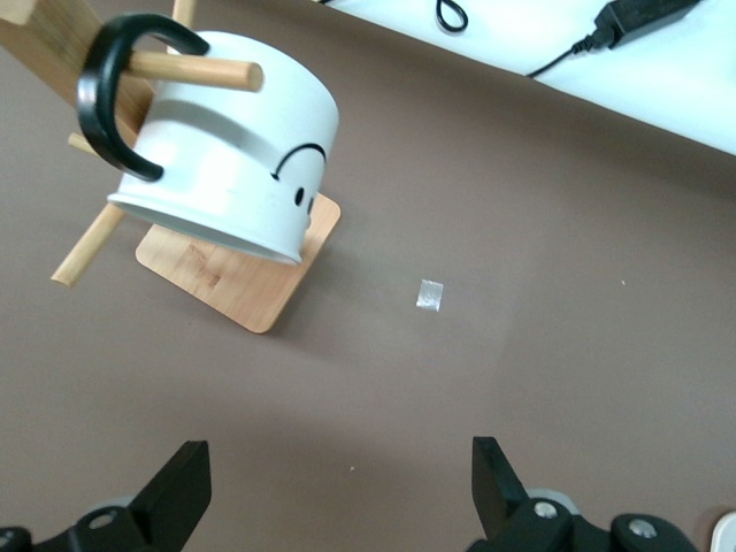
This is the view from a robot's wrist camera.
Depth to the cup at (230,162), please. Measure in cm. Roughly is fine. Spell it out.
nineteen centimetres
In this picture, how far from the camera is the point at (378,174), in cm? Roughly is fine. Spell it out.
forty-nine centimetres
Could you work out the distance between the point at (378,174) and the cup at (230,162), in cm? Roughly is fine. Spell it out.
thirty-two centimetres
